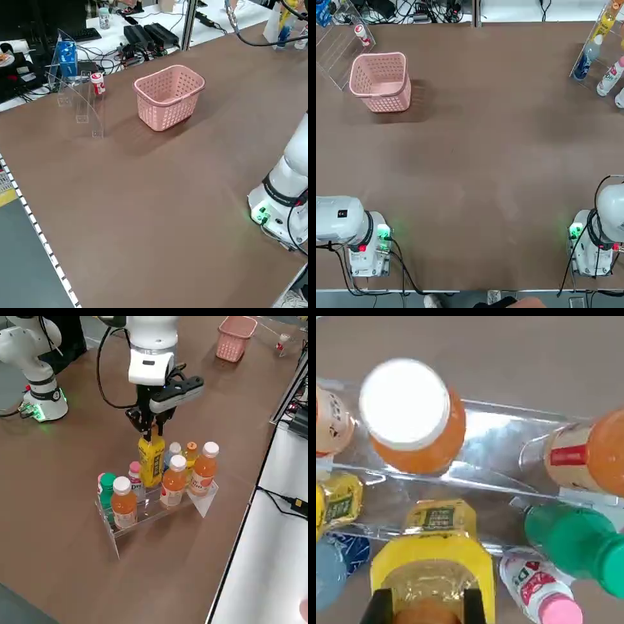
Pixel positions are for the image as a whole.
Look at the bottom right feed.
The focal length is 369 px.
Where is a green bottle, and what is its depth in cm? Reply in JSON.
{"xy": [592, 549], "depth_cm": 27.8}
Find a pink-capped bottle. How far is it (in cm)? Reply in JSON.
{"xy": [544, 592], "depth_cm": 37.2}
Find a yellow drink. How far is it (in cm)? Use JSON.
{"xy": [431, 569], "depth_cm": 16.8}
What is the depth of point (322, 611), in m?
0.544
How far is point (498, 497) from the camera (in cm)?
45.9
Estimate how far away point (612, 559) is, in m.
0.250
